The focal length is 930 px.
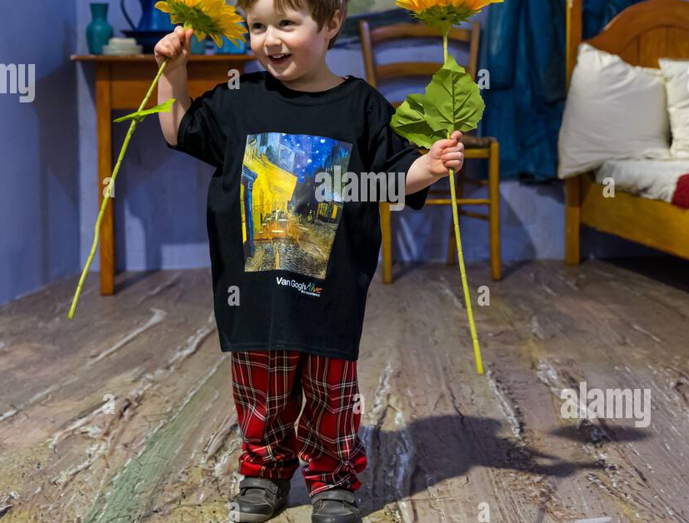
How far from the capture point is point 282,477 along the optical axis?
4.55ft

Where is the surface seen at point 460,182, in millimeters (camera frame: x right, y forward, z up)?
(439, 3512, 299)

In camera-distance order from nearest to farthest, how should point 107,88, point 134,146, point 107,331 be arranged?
point 107,331, point 107,88, point 134,146

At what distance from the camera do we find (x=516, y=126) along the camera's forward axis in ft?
11.7

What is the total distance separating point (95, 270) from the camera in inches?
142

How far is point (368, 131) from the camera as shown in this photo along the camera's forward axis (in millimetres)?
1311

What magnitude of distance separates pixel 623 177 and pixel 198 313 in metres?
1.48

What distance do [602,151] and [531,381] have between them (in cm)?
155

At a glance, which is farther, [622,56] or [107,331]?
[622,56]

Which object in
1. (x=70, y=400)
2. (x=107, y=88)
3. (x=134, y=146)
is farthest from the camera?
(x=134, y=146)

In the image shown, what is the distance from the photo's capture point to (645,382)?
1976 mm

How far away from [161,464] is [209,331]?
99 cm

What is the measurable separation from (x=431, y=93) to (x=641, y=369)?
3.59 ft

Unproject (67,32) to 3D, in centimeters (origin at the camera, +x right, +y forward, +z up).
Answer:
(-102, 341, 84)

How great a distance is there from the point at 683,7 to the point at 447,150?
8.80 feet

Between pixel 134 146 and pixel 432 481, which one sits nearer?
pixel 432 481

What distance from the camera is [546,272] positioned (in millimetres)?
3383

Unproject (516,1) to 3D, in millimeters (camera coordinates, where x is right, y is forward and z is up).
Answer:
(651, 3489, 988)

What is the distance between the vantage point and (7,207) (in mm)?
2920

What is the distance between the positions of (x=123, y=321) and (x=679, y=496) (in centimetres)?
171

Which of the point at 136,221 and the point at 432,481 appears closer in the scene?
the point at 432,481

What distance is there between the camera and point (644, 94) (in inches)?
131

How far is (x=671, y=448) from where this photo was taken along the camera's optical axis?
1575 millimetres
